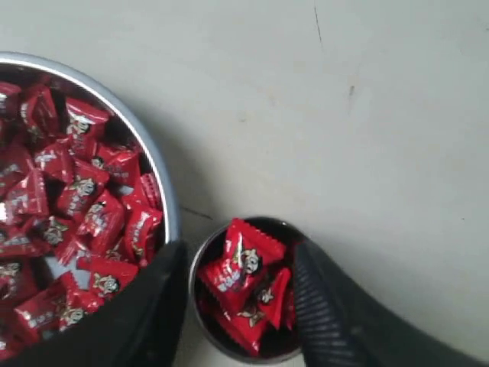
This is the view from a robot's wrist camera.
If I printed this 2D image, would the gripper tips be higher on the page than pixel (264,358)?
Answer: Yes.
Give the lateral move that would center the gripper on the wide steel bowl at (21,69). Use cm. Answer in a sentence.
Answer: Measured sideways from the fingers, the position of the wide steel bowl at (21,69) is 13.6 cm to the left.
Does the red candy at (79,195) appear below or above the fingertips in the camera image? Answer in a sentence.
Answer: The red candy at (79,195) appears above the fingertips in the camera image.
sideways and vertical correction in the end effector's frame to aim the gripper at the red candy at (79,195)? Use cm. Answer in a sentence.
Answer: The sideways and vertical offset from the gripper's axis to the red candy at (79,195) is 10.2 cm to the left and 2.8 cm down.
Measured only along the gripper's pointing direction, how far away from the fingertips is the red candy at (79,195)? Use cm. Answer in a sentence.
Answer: For the fingertips to be even with the red candy at (79,195), the arm must advance 11.8 cm.
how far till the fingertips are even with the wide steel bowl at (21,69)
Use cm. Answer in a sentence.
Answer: Counting only the direction the gripper points, the wide steel bowl at (21,69) is ahead of the jaw tips by 14.3 cm.
